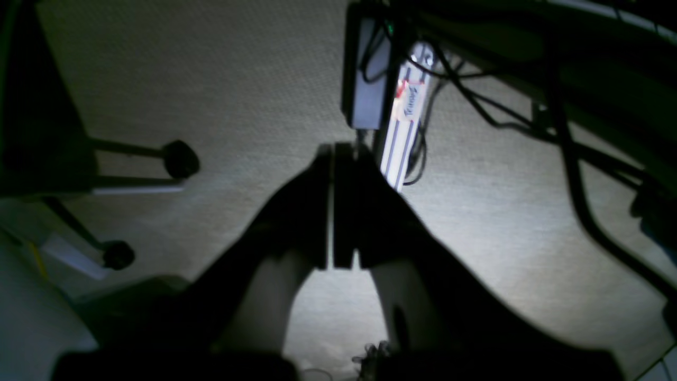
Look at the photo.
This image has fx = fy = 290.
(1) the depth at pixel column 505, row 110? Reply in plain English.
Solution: Measured from the camera, pixel column 505, row 110 is 689 mm away.
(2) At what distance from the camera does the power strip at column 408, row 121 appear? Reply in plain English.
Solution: In camera coordinates, the power strip at column 408, row 121 has a depth of 641 mm.
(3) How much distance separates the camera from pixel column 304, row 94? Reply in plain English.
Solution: Pixel column 304, row 94 sits 690 mm from the camera.
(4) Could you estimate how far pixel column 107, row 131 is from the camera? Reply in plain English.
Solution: From the lens, pixel column 107, row 131 is about 716 mm away.
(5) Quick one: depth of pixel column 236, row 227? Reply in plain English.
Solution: The picture puts pixel column 236, row 227 at a depth of 908 mm.
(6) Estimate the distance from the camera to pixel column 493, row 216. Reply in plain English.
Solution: The camera's distance to pixel column 493, row 216 comes out to 879 mm.
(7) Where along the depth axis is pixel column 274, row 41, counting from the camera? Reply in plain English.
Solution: The distance between the lens and pixel column 274, row 41 is 627 mm.
